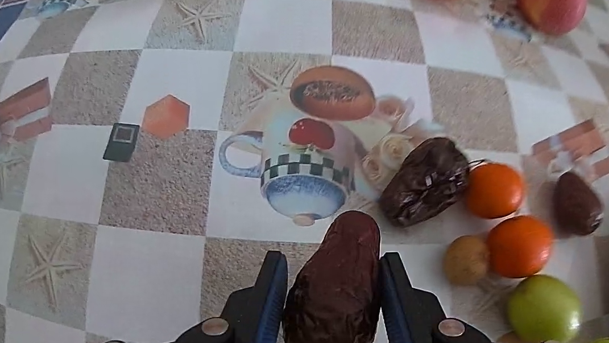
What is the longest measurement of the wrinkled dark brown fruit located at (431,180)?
approximately 5.4cm
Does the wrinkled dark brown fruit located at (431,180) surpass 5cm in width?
no
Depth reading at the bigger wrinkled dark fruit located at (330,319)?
approximately 9.7cm
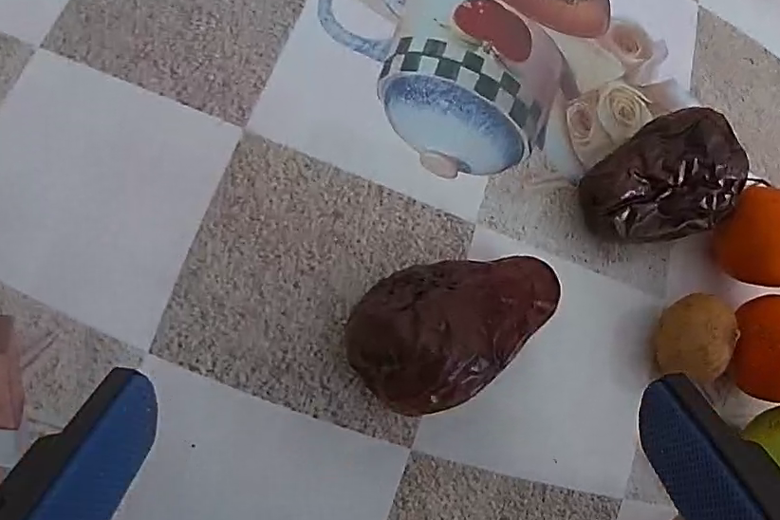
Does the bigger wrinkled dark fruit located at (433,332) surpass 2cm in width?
yes
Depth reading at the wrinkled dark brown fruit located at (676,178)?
approximately 15.3cm
